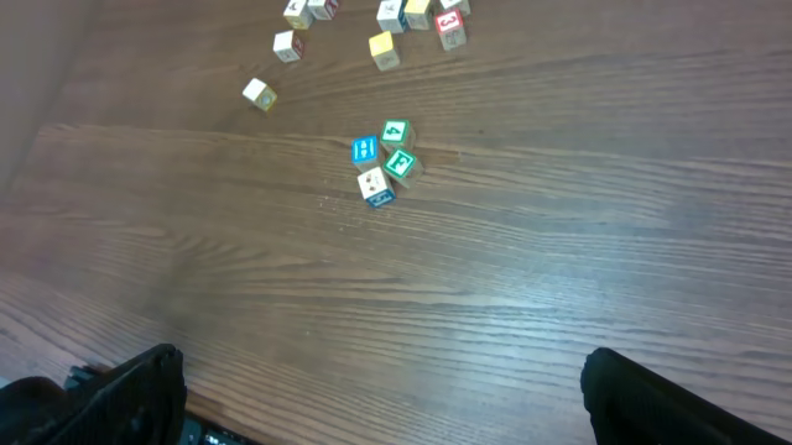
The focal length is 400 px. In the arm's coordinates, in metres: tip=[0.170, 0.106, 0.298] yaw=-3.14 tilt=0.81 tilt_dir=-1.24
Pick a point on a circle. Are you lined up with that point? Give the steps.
Circle: pixel (381, 162)
Where the gripper would land if lowered vertically: (501, 358)
Error right in the image ≈ -0.119 m
Error up in the image ≈ 0.217 m
Image right, in the arm's axes = (cos(yaw), sin(yaw)) = (cos(-3.14), sin(-3.14)) = (-1.000, -0.002)
Image up, in the arm's axes = (-sin(yaw), cos(yaw)) = (0.002, -1.000)
Move = error right · image right + error up · image up = -0.119 · (-1.000, -0.002) + 0.217 · (0.002, -1.000) = (0.119, -0.217) m
New position = tip + move = (0.170, 0.106) + (0.119, -0.217) = (0.289, -0.111) m
Distance to move = √(0.119² + (-0.217)²) = 0.247 m
Lined up (within 0.02 m)? 0.247 ≥ 0.02, so no
